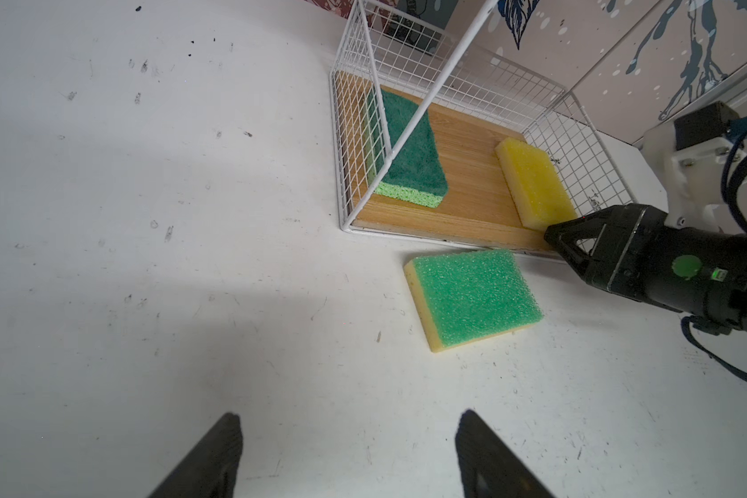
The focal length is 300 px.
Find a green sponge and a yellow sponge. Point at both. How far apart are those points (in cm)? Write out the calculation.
Green sponge: at (472, 297), depth: about 24.8 cm
Yellow sponge: at (538, 191), depth: about 33.9 cm
Difference in the image plane: about 14.9 cm
Depth difference = 33.9 - 24.8 = 9.1 cm
Straight-line distance = sqrt(difference in the image plane^2 + depth difference^2) = sqrt(14.9^2 + 9.1^2) = 17.5 cm
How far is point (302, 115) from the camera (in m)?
0.30
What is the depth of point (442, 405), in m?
0.22
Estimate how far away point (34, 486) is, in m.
0.13
